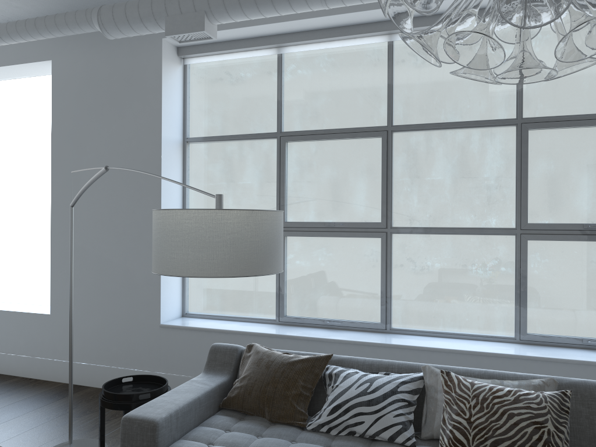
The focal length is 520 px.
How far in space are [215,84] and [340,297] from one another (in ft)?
27.9

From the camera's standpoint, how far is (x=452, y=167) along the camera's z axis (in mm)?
19339

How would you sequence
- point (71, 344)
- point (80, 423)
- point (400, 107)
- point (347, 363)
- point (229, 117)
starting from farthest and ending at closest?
1. point (400, 107)
2. point (229, 117)
3. point (80, 423)
4. point (71, 344)
5. point (347, 363)

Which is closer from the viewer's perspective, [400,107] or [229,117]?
[229,117]

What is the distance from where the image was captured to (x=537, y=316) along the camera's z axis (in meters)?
20.4

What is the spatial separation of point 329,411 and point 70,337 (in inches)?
68.6

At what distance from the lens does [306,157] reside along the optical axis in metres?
18.5

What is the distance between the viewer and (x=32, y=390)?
4.35 meters

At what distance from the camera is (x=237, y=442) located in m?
2.41

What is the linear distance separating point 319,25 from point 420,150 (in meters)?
16.7

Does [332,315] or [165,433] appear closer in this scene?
[165,433]

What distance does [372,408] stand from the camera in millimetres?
2475

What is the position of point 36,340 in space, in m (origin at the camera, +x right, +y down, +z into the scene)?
(-2.37, 1.06, 4.68)

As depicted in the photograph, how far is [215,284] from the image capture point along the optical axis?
1557 centimetres

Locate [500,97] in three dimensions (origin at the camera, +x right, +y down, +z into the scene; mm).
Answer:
(8069, -5013, 20534)

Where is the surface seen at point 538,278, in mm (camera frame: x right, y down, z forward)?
(9615, 2197, 20622)

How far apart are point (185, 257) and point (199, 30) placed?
2262 millimetres

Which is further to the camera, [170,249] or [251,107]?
[251,107]

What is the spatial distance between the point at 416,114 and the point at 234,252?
65.6 ft

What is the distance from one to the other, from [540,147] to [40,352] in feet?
68.5

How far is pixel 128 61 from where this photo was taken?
4.34m

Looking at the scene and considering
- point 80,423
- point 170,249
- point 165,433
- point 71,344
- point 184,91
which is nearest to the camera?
point 170,249

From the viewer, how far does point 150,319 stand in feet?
14.0
